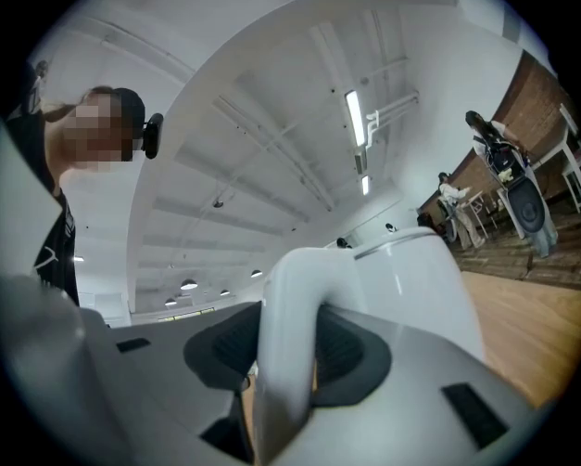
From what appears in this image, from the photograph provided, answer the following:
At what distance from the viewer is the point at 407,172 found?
147.06 inches

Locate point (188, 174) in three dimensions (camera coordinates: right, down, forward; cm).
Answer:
(-214.0, -124.0, 242.8)

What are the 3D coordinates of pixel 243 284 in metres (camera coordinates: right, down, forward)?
(-3.039, 3.312, 8.430)

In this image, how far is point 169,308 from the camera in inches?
206.35

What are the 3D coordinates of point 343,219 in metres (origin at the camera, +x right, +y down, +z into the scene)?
(2.370, -0.604, 6.025)

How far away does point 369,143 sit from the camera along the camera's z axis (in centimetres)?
244.0

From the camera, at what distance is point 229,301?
801.5cm

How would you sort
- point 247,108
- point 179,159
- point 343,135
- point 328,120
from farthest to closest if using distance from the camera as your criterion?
point 343,135 > point 328,120 > point 179,159 > point 247,108

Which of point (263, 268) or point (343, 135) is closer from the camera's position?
point (343, 135)

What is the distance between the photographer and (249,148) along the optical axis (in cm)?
256.7

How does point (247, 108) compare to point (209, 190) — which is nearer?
point (247, 108)

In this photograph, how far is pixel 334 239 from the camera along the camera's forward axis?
20.048 ft

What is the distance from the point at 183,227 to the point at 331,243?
5.746 meters

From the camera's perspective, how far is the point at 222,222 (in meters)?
4.252

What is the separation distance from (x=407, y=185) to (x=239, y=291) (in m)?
10.509

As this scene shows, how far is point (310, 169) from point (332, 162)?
2.252 feet

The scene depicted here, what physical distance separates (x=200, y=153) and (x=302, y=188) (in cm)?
306.4

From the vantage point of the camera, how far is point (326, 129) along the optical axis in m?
2.611

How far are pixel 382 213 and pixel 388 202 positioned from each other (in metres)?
0.568

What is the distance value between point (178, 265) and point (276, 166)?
566.2 cm

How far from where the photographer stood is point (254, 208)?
14.943ft

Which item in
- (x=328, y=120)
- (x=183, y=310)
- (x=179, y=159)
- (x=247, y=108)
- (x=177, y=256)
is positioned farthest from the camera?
(x=183, y=310)
